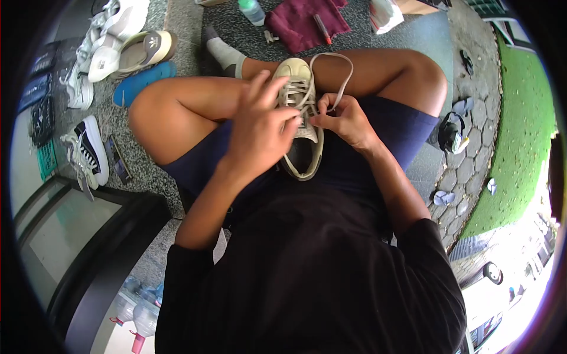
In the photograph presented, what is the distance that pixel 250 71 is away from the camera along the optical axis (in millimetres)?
383

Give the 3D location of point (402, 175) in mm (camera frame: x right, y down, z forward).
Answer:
(217, -6, 292)

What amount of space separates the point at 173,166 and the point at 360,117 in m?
0.369

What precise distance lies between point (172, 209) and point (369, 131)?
0.536m

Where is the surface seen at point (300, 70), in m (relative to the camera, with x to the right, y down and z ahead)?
(0.027, -0.210, 0.306)

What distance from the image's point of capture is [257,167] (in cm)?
25.5

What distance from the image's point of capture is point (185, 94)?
0.260 meters

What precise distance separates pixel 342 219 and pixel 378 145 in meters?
0.142

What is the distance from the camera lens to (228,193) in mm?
263

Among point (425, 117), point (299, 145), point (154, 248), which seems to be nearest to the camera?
point (425, 117)

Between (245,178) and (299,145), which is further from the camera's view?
(299,145)

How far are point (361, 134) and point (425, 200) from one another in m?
0.777

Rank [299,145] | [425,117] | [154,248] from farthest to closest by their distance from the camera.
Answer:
[154,248], [299,145], [425,117]

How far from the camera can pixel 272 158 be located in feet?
0.861

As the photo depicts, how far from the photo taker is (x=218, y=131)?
0.321 meters

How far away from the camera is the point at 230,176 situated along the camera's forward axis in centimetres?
25.2

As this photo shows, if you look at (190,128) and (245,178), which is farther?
(190,128)

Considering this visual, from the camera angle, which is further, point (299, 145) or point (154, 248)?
point (154, 248)

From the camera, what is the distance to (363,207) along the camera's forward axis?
34.9cm

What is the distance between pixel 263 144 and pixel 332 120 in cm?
12.2

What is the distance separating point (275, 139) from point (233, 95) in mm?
134

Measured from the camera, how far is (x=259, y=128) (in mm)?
232

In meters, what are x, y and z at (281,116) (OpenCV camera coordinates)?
(-0.007, -0.088, 0.248)
